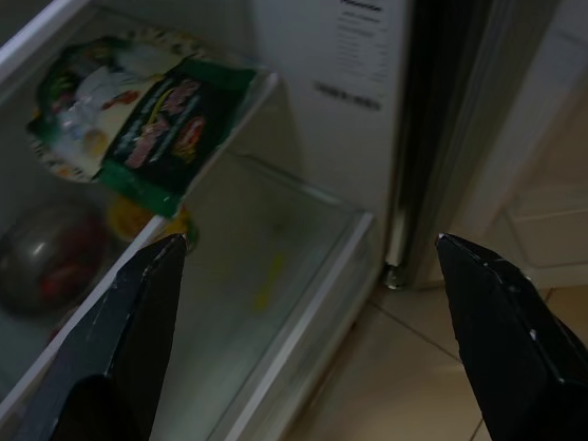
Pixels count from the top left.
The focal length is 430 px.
What distance separates the spot at pixel 385,359 from the green snack packet at pixel 149,129? Answer: 63.1 cm
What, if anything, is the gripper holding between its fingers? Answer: The gripper isn't holding anything.
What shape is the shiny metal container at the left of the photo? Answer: It is round.
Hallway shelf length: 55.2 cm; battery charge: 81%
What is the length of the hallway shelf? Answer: 55.2 cm
Which of the green snack packet at pixel 149,129 or the spot at pixel 57,372 is the shorter distance from the camera? Answer: the spot at pixel 57,372
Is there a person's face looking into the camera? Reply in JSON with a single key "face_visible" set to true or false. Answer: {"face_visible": false}
Tell me the distance between the camera and the spot at pixel 62,370. Answer: 6.5 cm
